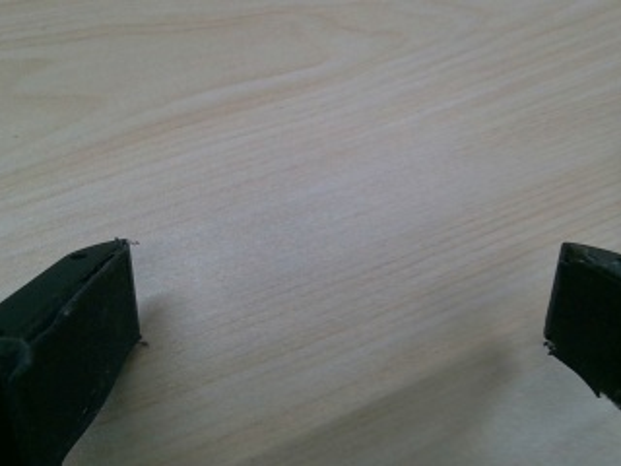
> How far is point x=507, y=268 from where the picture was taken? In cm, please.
11.4 cm
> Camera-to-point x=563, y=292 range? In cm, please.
8.2 cm
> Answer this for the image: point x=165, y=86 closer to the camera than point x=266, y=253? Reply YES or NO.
NO
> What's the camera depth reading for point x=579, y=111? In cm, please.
14.3 cm
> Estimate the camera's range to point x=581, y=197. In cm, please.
12.7 cm
